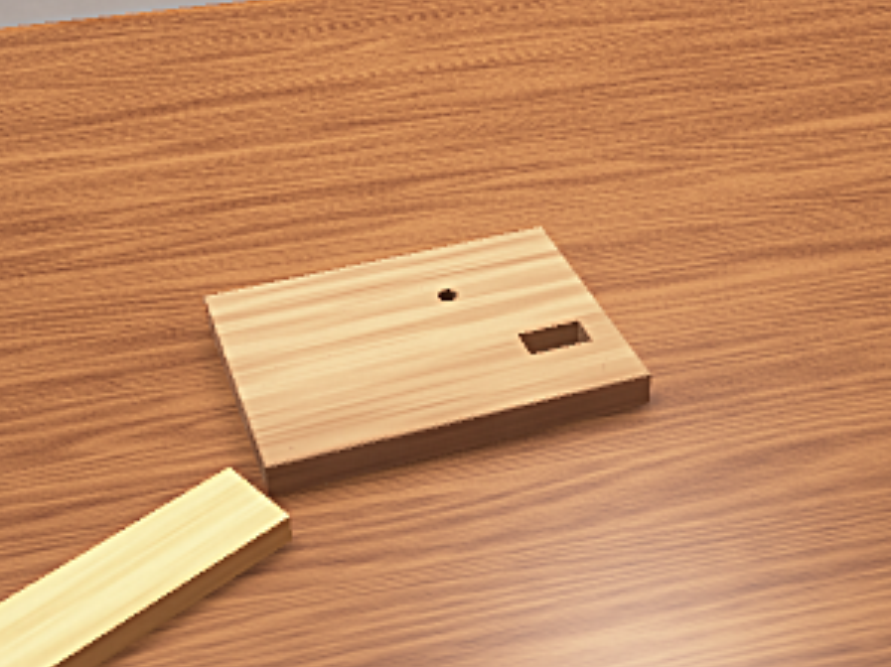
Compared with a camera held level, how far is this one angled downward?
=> ~37°.
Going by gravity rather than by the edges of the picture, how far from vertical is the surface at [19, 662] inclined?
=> ~89°.
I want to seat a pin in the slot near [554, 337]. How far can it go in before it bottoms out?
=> ~1 centimetre.
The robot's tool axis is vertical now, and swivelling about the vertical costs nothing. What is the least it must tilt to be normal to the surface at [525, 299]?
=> ~0°.
